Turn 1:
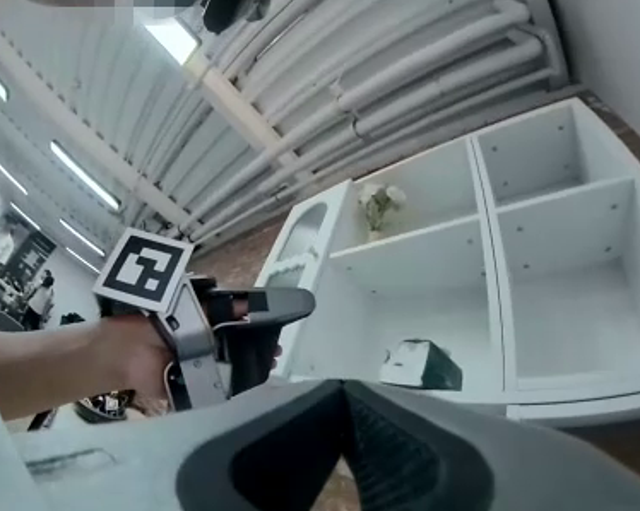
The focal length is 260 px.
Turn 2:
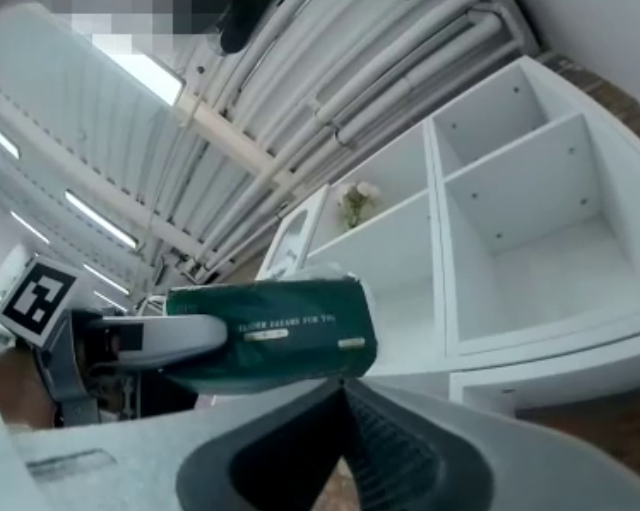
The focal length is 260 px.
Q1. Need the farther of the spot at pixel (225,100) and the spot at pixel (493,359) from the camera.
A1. The spot at pixel (225,100).

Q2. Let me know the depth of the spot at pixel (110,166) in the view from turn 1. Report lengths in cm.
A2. 290.1 centimeters.

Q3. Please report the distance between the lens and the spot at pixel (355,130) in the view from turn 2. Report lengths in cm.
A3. 141.9 centimeters.

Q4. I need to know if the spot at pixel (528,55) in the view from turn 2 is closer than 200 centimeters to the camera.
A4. Yes.

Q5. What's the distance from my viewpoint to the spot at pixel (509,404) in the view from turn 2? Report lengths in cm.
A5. 28.0 centimeters.

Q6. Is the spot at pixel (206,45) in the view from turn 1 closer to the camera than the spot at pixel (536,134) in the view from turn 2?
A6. No.

